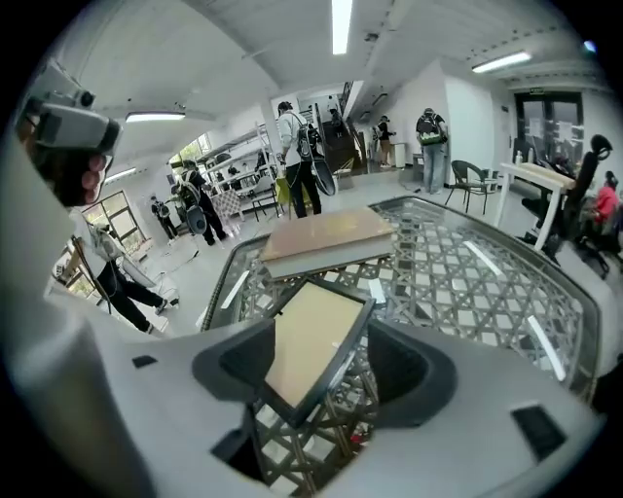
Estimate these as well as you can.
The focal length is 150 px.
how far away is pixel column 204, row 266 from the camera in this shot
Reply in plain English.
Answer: Pixel column 204, row 266 sits about 1.76 meters away.
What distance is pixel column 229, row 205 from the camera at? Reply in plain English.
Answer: Somewhere near 2.56 meters.
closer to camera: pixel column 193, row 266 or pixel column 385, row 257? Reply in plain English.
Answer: Pixel column 385, row 257 is nearer.
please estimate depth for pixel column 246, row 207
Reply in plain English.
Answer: Maybe 3.54 meters.
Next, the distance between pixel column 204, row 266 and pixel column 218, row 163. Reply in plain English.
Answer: My estimate is 2.75 meters.
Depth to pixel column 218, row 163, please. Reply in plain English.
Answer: Depth: 2.92 meters.
